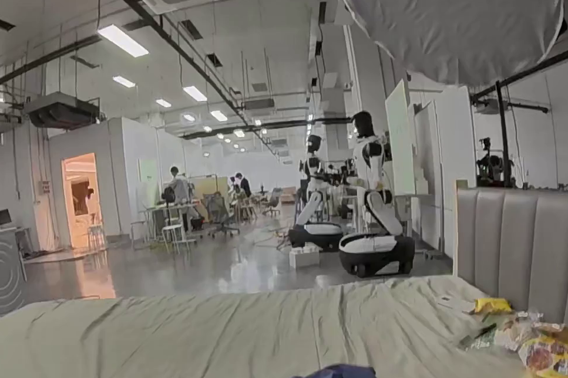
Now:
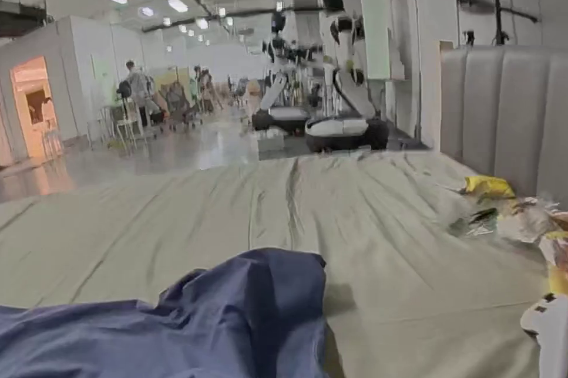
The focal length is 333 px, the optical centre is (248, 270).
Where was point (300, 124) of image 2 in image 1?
[333, 239]
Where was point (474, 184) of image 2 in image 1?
[481, 305]
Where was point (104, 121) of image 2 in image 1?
[147, 223]
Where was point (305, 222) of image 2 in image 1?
[356, 343]
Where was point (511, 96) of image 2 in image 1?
[508, 232]
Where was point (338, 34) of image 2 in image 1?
[369, 158]
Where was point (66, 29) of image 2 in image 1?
[116, 129]
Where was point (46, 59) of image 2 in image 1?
[96, 155]
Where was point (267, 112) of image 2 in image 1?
[303, 228]
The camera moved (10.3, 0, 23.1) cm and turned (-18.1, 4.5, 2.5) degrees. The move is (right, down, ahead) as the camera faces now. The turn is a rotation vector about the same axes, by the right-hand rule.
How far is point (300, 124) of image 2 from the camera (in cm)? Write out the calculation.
Match in image 1: (333, 239)
Lens distortion: too large to triangulate
Depth ≈ 360.5 cm
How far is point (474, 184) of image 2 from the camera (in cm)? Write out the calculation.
Match in image 1: (481, 305)
Lens distortion: too large to triangulate
Depth ≈ 59.8 cm
